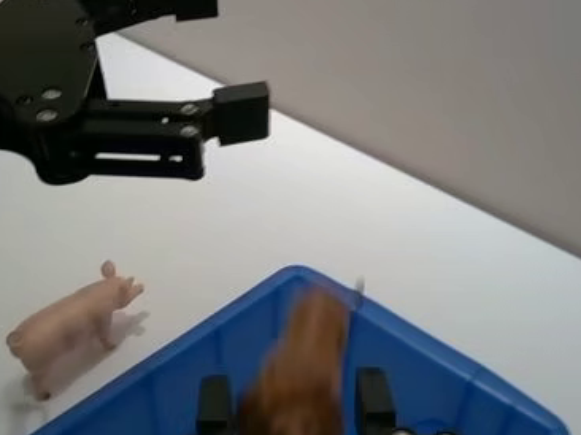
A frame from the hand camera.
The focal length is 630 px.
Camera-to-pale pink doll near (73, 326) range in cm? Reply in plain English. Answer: The z-distance from the camera to the pale pink doll near (73, 326) is 37.6 centimetres.
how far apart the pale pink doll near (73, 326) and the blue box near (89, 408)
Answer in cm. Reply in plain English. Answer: The real-world distance between the pale pink doll near (73, 326) and the blue box near (89, 408) is approximately 9.6 centimetres.
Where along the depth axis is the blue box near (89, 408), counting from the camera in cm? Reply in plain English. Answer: Measured from the camera, the blue box near (89, 408) is 29.0 centimetres away.
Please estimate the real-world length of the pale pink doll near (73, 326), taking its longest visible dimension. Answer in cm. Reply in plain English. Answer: The real-world length of the pale pink doll near (73, 326) comes to approximately 8.7 centimetres.
